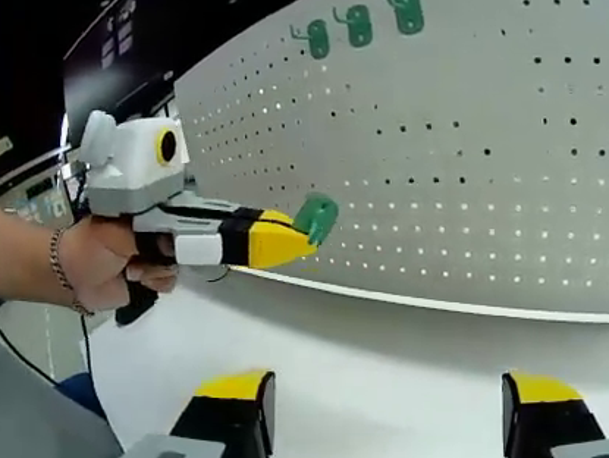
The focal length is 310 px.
(1) What distance is the spot at (523,182) from the camera at?
Solution: 215 mm
(2) From the camera's point of view, which is nearer: the spot at (480,53) or the spot at (317,369)?
Solution: the spot at (480,53)
(3) I'm trying to tell which is farther from the camera, the spot at (310,223) or the desk seen at (410,354).
Solution: the desk seen at (410,354)
(4) Which sits further from the lens, the spot at (153,353) or the spot at (442,33)?
Solution: the spot at (153,353)
